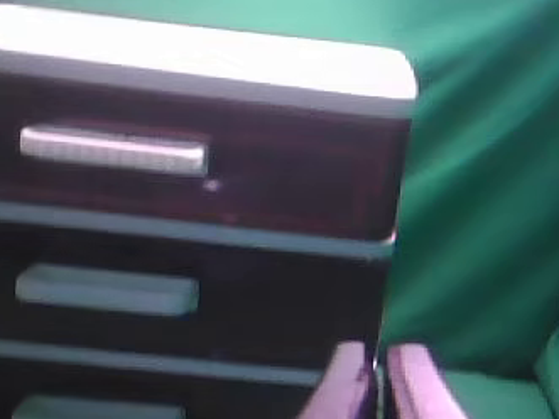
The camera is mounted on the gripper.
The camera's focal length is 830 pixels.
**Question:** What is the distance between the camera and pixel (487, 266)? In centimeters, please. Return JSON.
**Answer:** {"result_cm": 73.0}

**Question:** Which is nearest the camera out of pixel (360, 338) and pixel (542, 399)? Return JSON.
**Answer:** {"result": "pixel (360, 338)"}

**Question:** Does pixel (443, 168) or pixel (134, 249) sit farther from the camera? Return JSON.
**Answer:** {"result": "pixel (443, 168)"}

